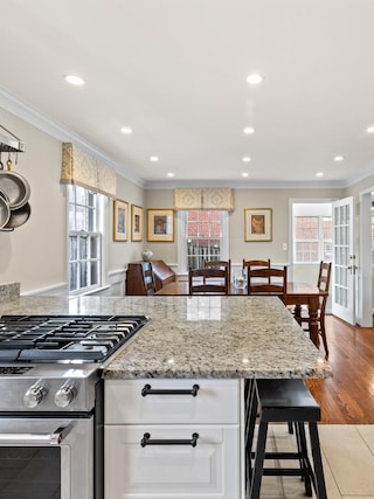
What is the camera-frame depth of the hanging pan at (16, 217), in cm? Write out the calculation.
Edge pixels: (2, 229), (31, 211)
Physical size parallel to the image plane ≈ 22.9 cm
Size in pixels = √((31 − 2)² + (229 − 211)²) = 34 px
Focal length ≈ 340 px
Distance from the camera = focal length × physical size / size in pixels = 340 × 22.9 / 34 = 229.0 cm
